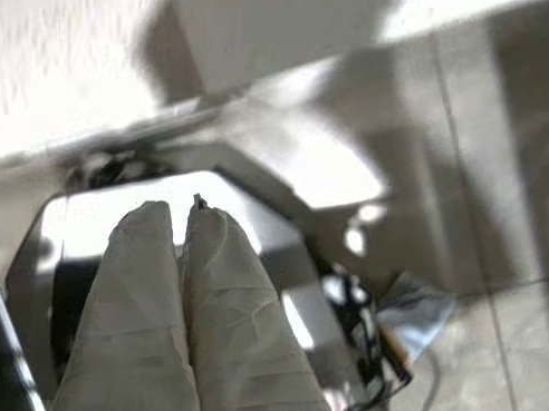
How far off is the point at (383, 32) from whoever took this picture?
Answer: About 359 mm
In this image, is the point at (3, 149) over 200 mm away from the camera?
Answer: Yes
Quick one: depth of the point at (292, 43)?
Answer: About 361 mm
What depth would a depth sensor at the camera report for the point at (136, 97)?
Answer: About 367 mm
